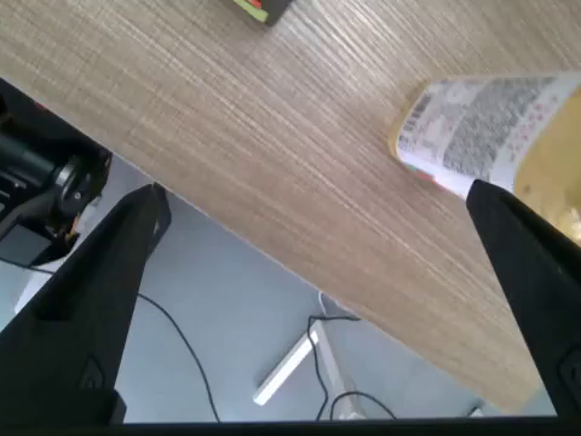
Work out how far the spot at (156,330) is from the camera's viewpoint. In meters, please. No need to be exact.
approx. 1.14 meters
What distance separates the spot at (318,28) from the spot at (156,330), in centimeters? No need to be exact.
approx. 109 centimeters
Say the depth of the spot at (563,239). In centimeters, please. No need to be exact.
approx. 9 centimeters
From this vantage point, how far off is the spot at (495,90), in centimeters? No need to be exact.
approx. 18 centimeters
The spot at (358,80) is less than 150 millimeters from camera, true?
no
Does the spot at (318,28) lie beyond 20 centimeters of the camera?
yes
